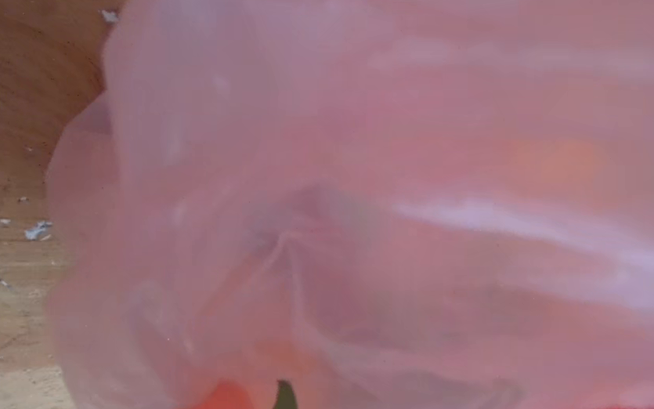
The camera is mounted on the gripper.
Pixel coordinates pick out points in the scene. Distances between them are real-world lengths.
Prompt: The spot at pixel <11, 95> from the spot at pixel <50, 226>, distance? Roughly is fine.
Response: 4 centimetres

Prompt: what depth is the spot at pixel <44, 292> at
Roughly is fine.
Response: 21 centimetres

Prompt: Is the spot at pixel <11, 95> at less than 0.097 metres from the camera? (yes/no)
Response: no

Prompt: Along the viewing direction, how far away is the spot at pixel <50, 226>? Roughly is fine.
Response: 21 centimetres

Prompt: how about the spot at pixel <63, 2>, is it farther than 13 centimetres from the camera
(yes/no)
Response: yes

